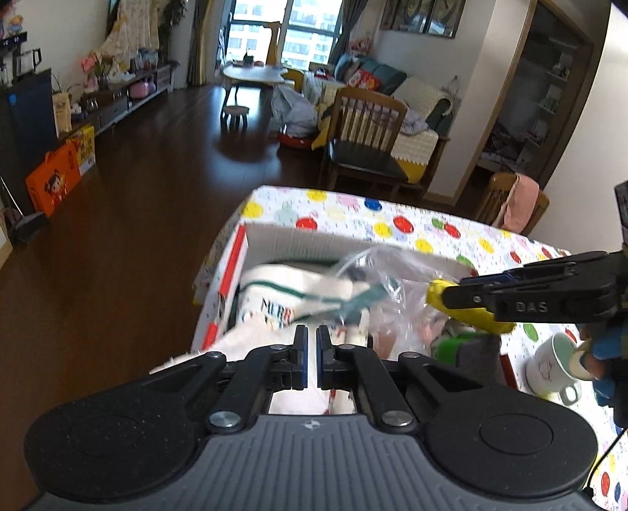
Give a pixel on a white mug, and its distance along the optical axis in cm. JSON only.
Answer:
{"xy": [550, 366], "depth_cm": 29.0}

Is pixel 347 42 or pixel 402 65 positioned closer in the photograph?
pixel 402 65

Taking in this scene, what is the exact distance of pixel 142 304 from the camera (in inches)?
41.69

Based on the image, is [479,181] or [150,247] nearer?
[150,247]

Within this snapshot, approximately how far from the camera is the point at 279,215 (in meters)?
0.485

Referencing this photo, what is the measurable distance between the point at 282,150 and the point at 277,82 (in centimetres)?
92.4

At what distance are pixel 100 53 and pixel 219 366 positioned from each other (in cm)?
320.3

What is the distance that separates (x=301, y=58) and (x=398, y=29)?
73.04 inches

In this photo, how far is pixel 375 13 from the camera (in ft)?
10.097

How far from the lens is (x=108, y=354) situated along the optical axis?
34.06 inches

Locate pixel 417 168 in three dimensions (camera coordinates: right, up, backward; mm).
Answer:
(748, 651, -1880)

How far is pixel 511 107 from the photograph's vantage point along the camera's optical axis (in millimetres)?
2715

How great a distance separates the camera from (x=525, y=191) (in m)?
0.996

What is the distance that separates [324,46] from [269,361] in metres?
5.033

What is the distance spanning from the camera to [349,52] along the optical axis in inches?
139.08

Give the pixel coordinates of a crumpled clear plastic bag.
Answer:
[389, 283]

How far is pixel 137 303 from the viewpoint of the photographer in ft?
3.459

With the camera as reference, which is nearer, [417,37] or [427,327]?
[427,327]

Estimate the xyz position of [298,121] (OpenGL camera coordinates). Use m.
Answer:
(-0.098, 1.135, -2.189)
